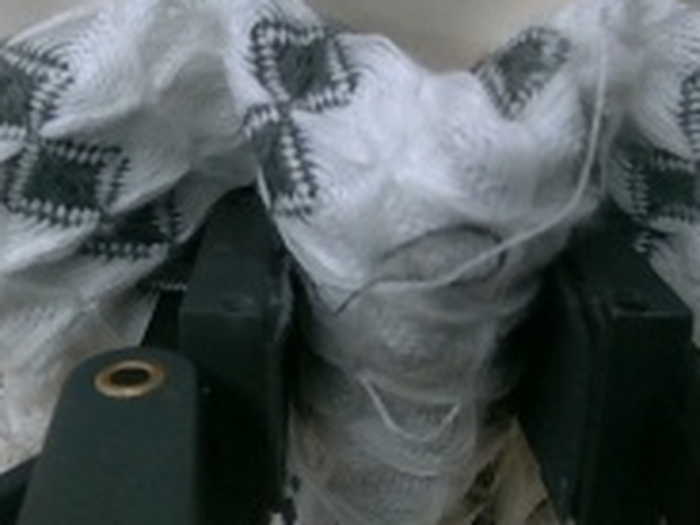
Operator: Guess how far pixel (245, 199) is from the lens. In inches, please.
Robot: 3.6 inches
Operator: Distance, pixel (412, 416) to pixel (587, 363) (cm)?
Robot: 1.9 centimeters
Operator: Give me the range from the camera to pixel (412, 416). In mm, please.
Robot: 84 millimeters
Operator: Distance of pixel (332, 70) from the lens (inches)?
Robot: 3.1 inches
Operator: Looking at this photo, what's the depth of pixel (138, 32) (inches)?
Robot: 3.1 inches
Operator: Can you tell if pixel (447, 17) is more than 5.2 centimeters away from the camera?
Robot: yes
